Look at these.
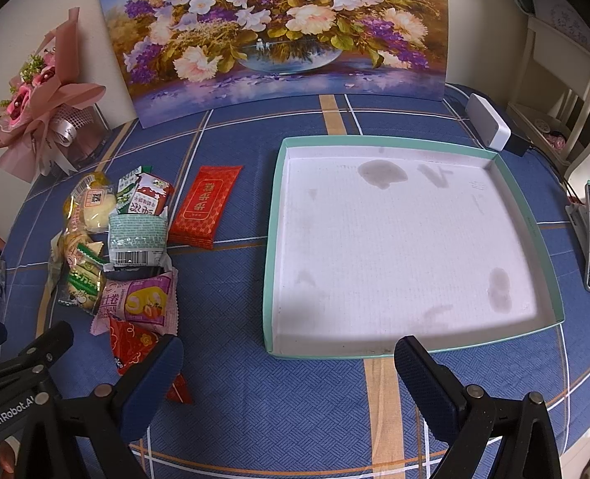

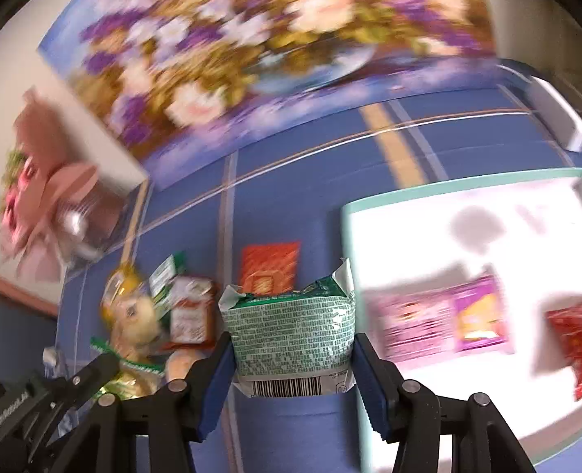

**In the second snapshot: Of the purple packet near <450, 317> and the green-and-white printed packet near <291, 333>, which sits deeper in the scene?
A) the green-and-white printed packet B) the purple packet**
B) the purple packet

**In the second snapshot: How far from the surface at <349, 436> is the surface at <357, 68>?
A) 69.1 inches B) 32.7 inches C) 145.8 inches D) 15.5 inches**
D) 15.5 inches

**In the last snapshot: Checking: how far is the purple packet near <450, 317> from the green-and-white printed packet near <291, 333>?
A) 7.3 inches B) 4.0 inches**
B) 4.0 inches

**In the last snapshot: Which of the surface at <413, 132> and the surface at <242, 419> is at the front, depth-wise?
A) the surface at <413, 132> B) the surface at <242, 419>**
B) the surface at <242, 419>

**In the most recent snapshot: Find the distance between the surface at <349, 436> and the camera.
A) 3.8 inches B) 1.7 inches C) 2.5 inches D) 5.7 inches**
D) 5.7 inches

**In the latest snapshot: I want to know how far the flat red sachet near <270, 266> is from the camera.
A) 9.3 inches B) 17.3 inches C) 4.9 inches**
A) 9.3 inches

